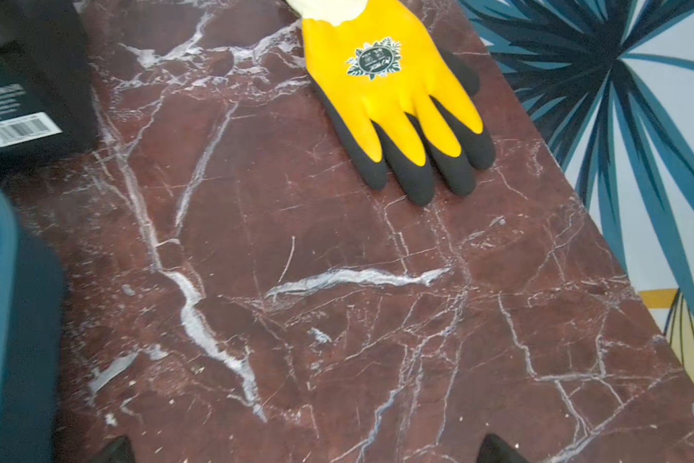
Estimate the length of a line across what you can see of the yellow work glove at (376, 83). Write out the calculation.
True span ≈ 10.0 cm
Opposite edges: (326, 109), (439, 51)
Apparent span = √((439 − 326)² + (109 − 51)²) = 127 px
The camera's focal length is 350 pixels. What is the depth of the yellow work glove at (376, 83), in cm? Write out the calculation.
Distance from the camera = focal length × true span / apparent span = 350 × 10.0 / 127 = 27.6 cm
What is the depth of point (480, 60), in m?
0.318
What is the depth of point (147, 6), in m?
0.334
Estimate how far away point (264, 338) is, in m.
0.230
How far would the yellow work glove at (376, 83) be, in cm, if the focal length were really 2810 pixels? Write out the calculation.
Distance from the camera = focal length × true span / apparent span = 2810 × 10.0 / 127 = 221.3 cm
